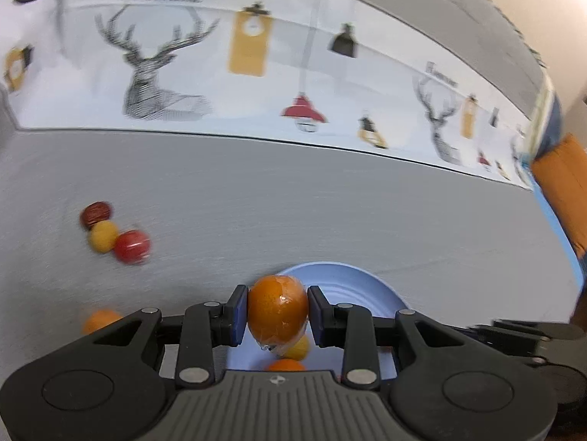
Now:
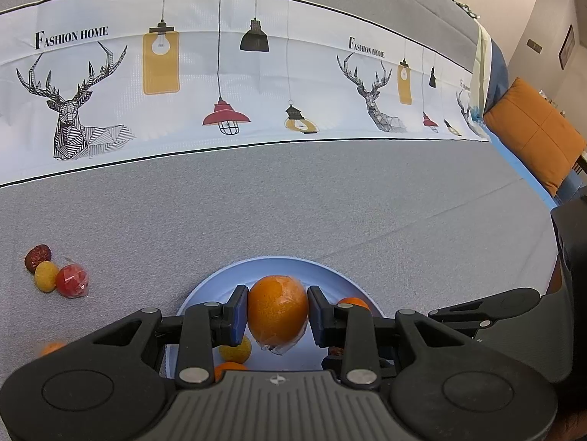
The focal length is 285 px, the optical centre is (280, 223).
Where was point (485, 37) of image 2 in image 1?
[548, 86]
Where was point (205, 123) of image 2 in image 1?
[283, 114]
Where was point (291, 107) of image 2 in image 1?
[366, 117]
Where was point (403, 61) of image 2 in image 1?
[472, 96]
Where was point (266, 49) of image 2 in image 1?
[353, 56]
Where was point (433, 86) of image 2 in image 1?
[493, 125]
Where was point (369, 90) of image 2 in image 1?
[437, 117]
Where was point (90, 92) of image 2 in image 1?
[172, 55]
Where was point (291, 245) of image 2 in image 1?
[353, 254]
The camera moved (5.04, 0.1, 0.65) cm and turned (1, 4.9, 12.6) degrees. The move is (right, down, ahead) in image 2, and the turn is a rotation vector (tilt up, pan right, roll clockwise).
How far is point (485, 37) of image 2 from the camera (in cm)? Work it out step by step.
Match in image 1: (548, 86)
Lens distortion: too large to triangulate
Depth by eye ≈ 75.4 cm
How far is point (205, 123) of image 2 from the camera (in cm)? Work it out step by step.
Match in image 1: (283, 114)
Lens distortion: too large to triangulate
Depth by eye ≈ 41.6 cm
